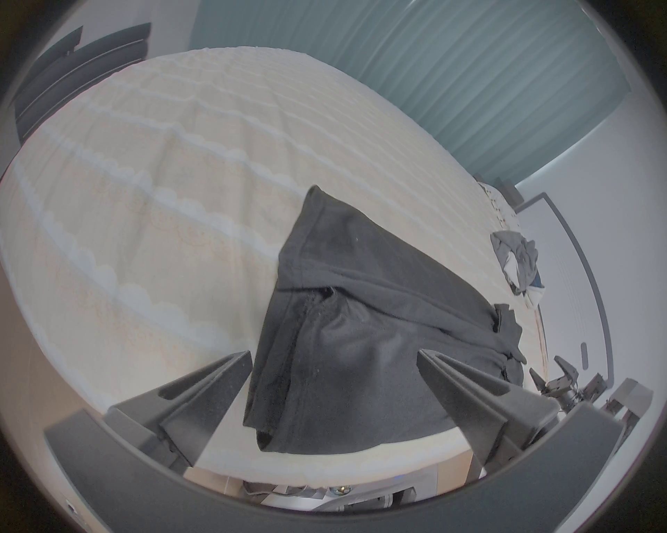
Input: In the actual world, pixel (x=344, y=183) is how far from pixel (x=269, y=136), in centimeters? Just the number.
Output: 11.2
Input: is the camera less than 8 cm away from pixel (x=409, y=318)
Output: no
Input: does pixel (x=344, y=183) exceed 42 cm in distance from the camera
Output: no
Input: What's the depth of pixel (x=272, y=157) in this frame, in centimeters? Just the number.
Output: 17.4
